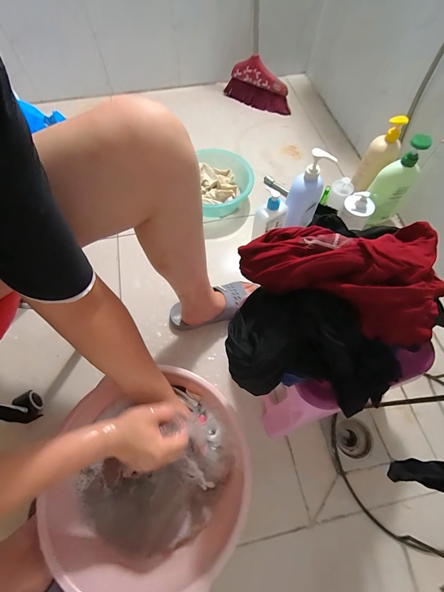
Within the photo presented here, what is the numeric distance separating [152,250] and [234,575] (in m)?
0.675

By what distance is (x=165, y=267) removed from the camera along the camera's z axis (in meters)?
0.491

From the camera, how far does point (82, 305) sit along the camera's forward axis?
332 mm

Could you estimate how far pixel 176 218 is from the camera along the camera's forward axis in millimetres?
391

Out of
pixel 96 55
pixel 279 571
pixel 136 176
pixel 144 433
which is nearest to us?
pixel 136 176

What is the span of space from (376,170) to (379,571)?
941 mm

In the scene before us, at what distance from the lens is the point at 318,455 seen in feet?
1.992

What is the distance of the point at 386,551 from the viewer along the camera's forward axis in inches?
20.84

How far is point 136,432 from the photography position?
39.0 cm

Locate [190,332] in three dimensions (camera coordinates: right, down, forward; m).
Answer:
(-0.084, 0.099, 0.732)

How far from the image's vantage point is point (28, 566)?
0.432 meters

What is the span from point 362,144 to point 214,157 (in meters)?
0.704

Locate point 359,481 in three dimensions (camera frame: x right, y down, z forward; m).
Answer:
(0.295, 0.398, 0.584)

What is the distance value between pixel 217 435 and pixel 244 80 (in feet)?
4.425

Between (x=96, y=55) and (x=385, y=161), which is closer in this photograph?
(x=385, y=161)

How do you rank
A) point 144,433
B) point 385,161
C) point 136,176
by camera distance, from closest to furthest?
point 136,176 < point 144,433 < point 385,161

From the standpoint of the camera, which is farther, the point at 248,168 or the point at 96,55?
the point at 96,55

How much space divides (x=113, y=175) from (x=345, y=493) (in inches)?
28.74

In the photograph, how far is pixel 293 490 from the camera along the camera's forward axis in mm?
566

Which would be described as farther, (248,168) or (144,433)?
(248,168)

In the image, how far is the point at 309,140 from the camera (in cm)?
113.0

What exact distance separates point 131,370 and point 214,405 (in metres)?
0.211

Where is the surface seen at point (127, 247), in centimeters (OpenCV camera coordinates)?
(-30.6, -15.7, 87.6)
